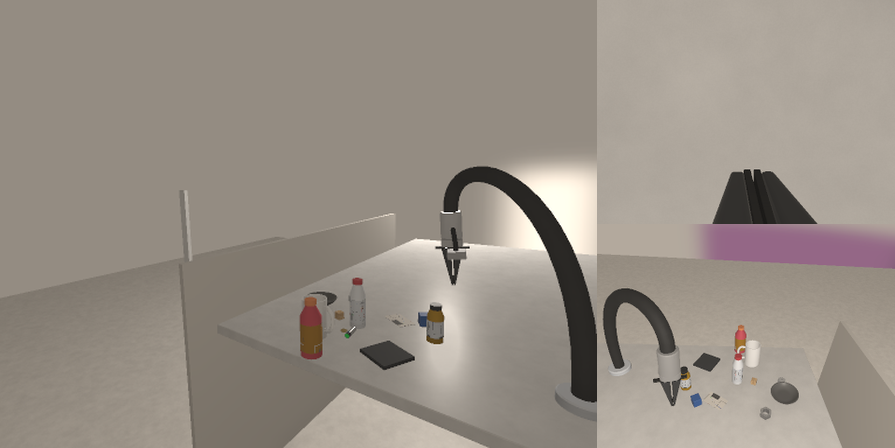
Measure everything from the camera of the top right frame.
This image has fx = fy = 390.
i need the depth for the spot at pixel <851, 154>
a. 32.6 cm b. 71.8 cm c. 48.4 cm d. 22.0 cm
d.
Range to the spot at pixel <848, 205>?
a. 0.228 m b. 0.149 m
a.
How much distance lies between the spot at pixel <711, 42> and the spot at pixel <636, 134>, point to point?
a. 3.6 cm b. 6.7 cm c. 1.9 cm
b.
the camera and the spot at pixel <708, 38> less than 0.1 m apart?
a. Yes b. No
b.
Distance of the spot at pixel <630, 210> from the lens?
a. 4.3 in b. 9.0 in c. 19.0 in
b.
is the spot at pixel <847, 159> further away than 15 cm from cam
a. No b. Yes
b.
